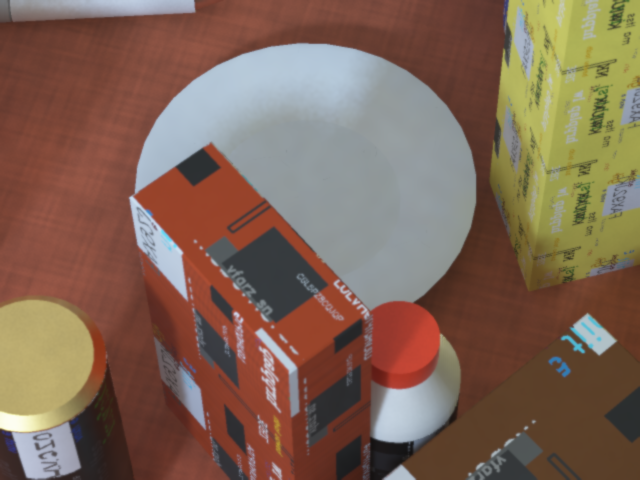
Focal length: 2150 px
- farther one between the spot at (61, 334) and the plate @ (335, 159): the plate @ (335, 159)
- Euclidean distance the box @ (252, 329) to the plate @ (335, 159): 236mm
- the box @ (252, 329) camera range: 711mm
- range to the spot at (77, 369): 743mm
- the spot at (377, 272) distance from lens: 903mm
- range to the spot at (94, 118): 953mm
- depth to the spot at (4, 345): 748mm
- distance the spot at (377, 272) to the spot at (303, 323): 194mm
